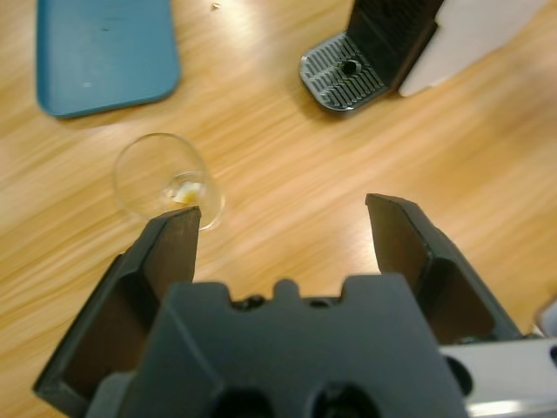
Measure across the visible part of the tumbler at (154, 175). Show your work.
True span ≈ 10.4 cm
Edges: (113, 169), (217, 186)
Span in the image = √((217 - 113)² + (186 - 169)²) = 105 px
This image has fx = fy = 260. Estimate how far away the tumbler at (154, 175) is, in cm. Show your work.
Distance from the camera = focal length · true span / span in the image = 260 · 10.4 / 105 = 25.8 cm
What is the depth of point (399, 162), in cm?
29.1
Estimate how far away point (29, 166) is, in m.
0.286
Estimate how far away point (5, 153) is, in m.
0.288
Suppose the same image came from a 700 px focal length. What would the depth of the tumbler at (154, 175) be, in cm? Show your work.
Distance from the camera = focal length · true span / span in the image = 700 · 10.4 / 105 = 69.3 cm
